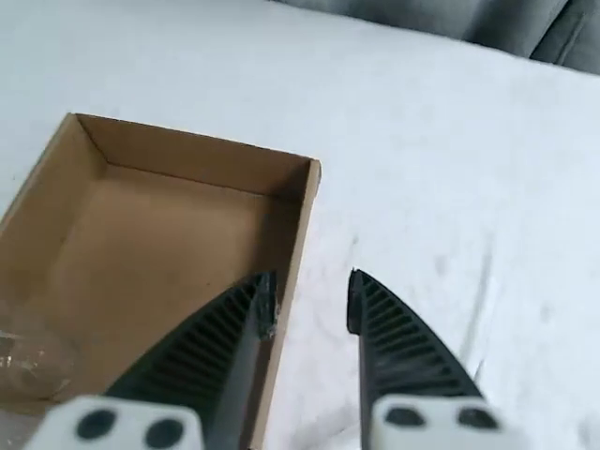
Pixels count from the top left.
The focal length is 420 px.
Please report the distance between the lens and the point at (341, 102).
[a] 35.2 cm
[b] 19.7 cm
a
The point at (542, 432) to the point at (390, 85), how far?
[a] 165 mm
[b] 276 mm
b
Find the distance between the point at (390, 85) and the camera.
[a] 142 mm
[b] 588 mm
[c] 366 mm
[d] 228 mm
c
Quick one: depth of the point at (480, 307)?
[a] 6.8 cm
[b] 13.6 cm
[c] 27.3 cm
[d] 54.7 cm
c
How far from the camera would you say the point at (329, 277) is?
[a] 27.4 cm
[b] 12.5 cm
a
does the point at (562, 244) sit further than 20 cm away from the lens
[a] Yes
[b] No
a
